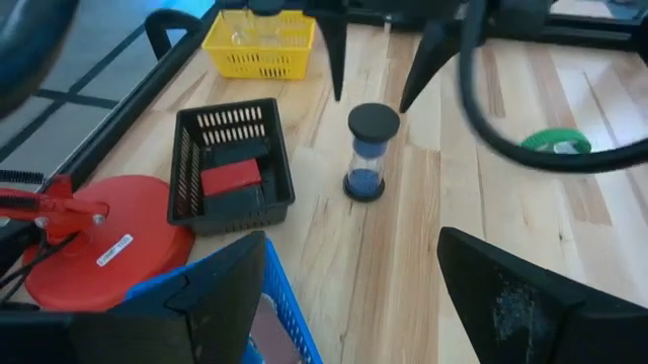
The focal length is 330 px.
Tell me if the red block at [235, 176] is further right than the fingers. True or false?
false
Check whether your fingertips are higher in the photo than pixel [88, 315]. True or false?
True.
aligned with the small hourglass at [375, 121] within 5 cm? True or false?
true
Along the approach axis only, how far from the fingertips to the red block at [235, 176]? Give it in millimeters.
About 242 mm, forward only.
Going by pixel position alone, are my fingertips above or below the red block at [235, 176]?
In the photo, the fingertips are below the red block at [235, 176].
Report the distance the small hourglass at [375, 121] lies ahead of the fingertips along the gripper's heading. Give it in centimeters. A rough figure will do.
Roughly 20 cm.
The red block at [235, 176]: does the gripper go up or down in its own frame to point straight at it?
You'd move down.
